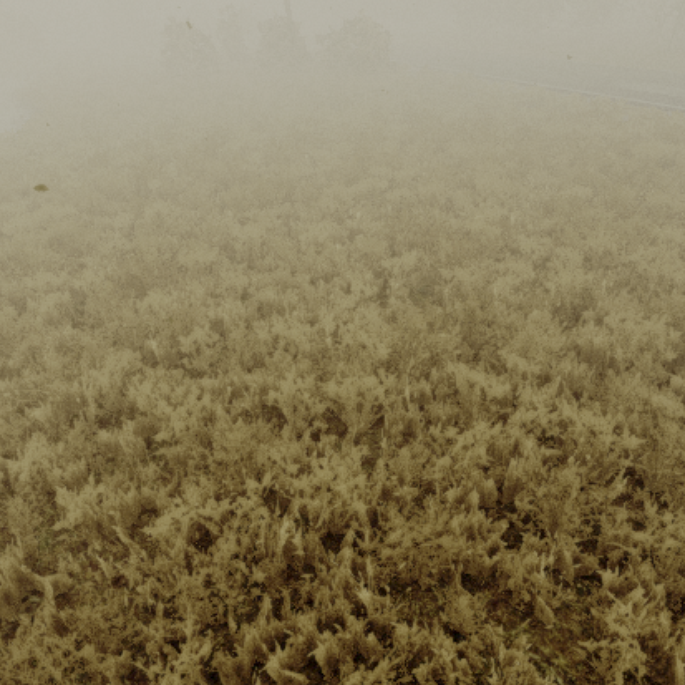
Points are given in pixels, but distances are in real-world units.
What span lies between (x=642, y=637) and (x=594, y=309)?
13.6 feet

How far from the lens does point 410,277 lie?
7.60 m

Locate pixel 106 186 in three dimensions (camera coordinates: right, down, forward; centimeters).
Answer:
(-464, -307, 997)

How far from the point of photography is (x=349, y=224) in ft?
29.0

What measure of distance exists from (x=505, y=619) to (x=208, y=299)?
463cm

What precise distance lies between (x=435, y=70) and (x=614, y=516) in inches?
1060

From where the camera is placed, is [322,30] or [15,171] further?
[322,30]

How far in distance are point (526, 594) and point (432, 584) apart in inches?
22.4

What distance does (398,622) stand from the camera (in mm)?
3479

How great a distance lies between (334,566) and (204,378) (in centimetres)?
236

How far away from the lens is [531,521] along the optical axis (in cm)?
402

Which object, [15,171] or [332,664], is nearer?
[332,664]

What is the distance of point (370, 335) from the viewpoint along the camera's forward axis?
18.7 feet

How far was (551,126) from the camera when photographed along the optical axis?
1362 cm

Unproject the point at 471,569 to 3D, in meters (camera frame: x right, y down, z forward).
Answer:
(0.88, 1.57, 3.85)

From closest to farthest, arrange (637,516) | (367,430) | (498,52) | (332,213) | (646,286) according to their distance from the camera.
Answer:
(637,516), (367,430), (646,286), (332,213), (498,52)

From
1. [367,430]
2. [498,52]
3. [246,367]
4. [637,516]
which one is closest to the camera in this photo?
[637,516]

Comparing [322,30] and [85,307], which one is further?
[322,30]

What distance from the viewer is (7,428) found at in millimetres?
4576

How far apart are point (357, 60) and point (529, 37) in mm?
25840

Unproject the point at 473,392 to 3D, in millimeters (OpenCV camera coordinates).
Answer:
(1178, 442, 4976)
